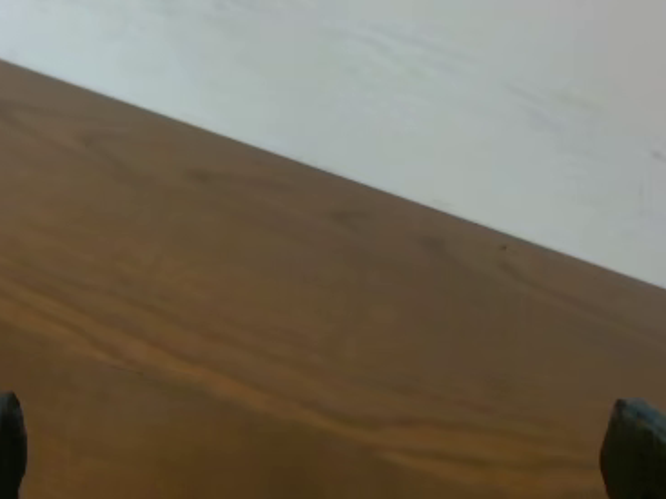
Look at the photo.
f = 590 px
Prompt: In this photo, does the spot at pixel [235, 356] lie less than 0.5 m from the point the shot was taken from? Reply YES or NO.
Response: YES

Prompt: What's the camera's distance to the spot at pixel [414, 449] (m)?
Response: 0.336 m

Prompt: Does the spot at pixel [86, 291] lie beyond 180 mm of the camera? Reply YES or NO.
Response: YES

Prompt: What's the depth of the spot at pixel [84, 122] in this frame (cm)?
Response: 53.7 cm

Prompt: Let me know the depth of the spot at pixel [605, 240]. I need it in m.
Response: 0.620 m

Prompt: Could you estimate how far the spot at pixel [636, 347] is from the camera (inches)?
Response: 20.1 in

